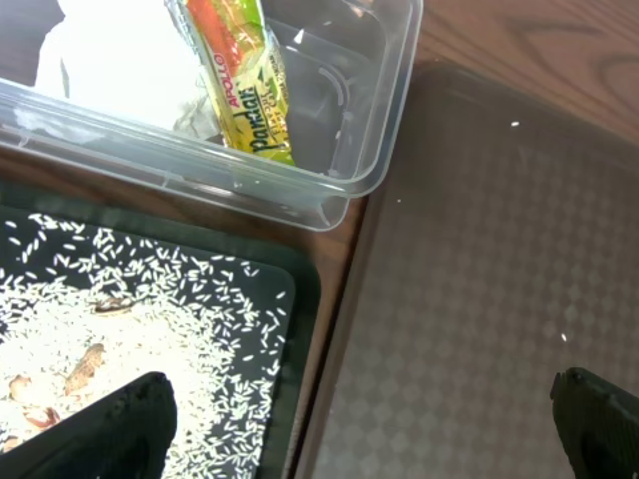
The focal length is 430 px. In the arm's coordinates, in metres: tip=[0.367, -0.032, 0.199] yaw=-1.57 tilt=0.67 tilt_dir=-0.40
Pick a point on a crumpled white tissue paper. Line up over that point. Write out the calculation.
Crumpled white tissue paper: at (105, 60)
Spot straight below the gripper: (267, 335)
Error right in the image: about -0.109 m
Error up in the image: about 0.170 m
Image right, in the arm's axes = (cos(yaw), sin(yaw)) = (cos(-1.57), sin(-1.57)) = (0.001, -1.000)
Image up, in the arm's axes = (-sin(yaw), cos(yaw)) = (1.000, 0.001)
Move = error right * image right + error up * image up = -0.109 * (0.001, -1.000) + 0.170 * (1.000, 0.001) = (0.170, 0.109) m
Goal = tip + move = (0.367, -0.032) + (0.170, 0.109) = (0.537, 0.077) m
Length of the move = sqrt(0.170^2 + 0.109^2) = 0.202 m
Lined up already (within 0.02 m)? 0.202 >= 0.02, so no
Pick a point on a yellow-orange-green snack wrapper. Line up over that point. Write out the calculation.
Yellow-orange-green snack wrapper: at (245, 80)
Spot straight below the gripper: (267, 335)
Error right in the image: about -0.025 m
Error up in the image: about 0.160 m
Image right, in the arm's axes = (cos(yaw), sin(yaw)) = (cos(-1.57), sin(-1.57)) = (0.001, -1.000)
Image up, in the arm's axes = (-sin(yaw), cos(yaw)) = (1.000, 0.001)
Move = error right * image right + error up * image up = -0.025 * (0.001, -1.000) + 0.160 * (1.000, 0.001) = (0.160, 0.025) m
Goal = tip + move = (0.367, -0.032) + (0.160, 0.025) = (0.527, -0.007) m
Length of the move = sqrt(0.160^2 + 0.025^2) = 0.162 m
Lined up already (within 0.02 m)? 0.162 >= 0.02, so no
